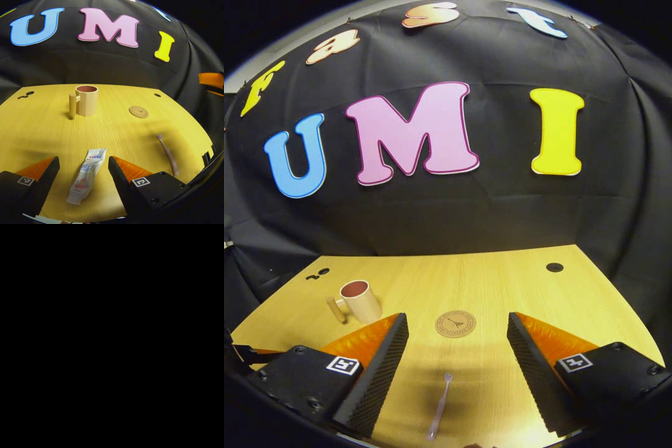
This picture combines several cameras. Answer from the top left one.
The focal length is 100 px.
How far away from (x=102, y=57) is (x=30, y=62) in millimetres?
424

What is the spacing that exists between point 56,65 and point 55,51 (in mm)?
100

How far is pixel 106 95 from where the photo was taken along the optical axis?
496 millimetres

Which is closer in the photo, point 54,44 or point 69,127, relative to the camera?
point 69,127

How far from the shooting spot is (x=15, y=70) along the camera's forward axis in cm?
34.1

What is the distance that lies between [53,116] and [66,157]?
17.6 cm

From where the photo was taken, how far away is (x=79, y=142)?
0.233 m

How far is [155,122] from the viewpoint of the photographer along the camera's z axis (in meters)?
0.377

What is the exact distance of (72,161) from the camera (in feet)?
0.596

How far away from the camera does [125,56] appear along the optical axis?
1.644ft

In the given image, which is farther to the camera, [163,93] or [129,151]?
[163,93]

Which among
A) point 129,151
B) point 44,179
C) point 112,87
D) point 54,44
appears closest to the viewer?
point 44,179

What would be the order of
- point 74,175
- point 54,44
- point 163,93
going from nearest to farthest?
point 74,175 < point 54,44 < point 163,93

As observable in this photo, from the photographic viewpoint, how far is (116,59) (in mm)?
508

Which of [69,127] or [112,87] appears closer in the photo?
[69,127]

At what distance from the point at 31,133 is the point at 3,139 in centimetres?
10.1

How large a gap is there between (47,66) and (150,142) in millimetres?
645

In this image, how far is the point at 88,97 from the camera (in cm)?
29.8

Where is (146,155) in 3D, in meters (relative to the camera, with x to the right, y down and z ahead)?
(0.102, 0.129, 0.239)

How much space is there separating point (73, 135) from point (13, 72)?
2.055ft

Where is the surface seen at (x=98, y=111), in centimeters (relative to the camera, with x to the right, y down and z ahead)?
(-4.8, -0.3, 36.9)

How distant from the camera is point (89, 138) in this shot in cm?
25.0

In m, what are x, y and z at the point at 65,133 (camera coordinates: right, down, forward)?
(-0.125, 0.068, 0.245)
